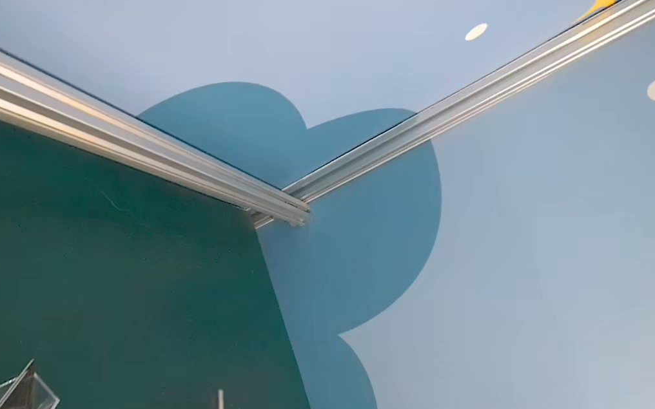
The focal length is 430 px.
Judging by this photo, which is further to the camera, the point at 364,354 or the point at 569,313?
the point at 364,354

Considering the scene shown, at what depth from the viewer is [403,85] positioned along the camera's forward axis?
62.8 centimetres

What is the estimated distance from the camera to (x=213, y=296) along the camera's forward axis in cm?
55.4

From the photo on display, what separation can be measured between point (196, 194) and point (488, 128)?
0.442m

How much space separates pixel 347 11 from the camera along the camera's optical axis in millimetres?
451

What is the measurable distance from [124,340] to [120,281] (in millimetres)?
58

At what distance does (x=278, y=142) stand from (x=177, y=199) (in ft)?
0.517

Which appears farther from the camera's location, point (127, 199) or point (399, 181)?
point (399, 181)

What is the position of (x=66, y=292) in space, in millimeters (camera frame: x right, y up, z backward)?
(-225, -68, -330)

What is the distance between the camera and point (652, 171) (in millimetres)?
693

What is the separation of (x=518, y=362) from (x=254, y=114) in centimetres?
50.7

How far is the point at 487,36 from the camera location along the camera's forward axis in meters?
0.595

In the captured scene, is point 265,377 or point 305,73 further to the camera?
point 265,377

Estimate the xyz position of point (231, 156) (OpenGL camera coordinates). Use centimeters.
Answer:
(-13.4, 6.1, -59.8)

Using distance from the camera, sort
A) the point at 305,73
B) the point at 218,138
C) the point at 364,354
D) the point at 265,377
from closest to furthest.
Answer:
the point at 305,73 < the point at 218,138 < the point at 265,377 < the point at 364,354

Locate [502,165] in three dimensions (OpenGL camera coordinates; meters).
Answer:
(0.243, 0.044, -0.737)

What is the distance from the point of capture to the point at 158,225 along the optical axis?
0.498 meters

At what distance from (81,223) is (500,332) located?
1.991 feet

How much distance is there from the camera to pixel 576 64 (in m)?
0.730

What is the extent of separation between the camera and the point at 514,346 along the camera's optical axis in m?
0.695

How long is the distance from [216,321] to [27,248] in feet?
0.897

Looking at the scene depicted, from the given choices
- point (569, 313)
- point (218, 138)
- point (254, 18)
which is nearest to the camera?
point (254, 18)

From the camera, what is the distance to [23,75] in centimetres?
31.9
